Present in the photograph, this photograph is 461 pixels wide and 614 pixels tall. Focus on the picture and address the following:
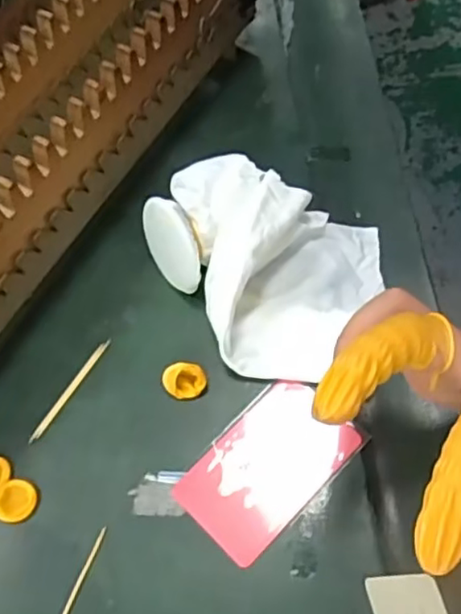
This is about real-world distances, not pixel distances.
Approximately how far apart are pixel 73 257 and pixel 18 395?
0.088 meters

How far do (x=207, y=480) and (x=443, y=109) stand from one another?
1231 mm

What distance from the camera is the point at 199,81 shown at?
0.411m

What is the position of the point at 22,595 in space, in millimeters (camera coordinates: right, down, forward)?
(-96, 135, 309)

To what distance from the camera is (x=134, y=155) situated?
384 mm

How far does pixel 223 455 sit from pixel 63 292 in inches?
5.35

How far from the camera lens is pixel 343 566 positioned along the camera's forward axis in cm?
29.5

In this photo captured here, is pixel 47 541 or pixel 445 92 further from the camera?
pixel 445 92

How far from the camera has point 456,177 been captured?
127.9cm

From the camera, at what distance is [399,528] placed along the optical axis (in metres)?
0.302

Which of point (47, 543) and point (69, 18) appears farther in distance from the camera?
point (69, 18)

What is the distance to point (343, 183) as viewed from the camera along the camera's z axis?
1.333ft

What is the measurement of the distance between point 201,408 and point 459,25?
141.2 centimetres

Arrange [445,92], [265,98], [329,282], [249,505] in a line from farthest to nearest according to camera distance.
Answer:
[445,92], [265,98], [329,282], [249,505]

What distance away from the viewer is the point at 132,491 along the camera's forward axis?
0.325m

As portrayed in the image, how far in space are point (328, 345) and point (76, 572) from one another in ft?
0.547

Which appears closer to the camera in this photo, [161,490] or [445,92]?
[161,490]

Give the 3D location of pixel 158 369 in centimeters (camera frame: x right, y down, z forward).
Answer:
(-3.8, 3.4, 35.3)

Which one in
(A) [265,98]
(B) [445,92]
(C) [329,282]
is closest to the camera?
(C) [329,282]

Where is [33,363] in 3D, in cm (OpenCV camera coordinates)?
(-10.5, 3.1, 36.1)

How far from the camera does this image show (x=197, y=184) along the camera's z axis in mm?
357

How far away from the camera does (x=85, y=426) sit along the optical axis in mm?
344

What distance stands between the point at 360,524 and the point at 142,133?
24.9cm
